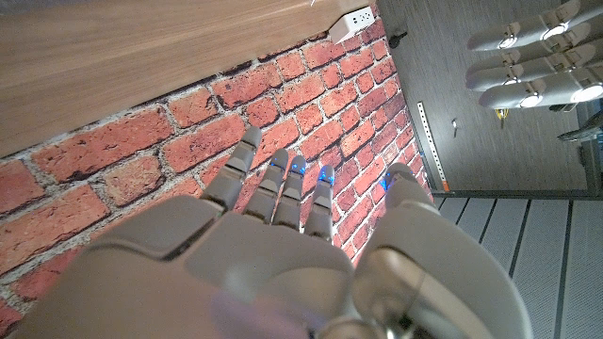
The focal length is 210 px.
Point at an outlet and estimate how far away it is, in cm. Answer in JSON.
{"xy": [356, 20], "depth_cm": 61.9}
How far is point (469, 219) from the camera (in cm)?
165.3
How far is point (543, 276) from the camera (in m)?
1.112
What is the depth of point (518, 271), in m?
1.189
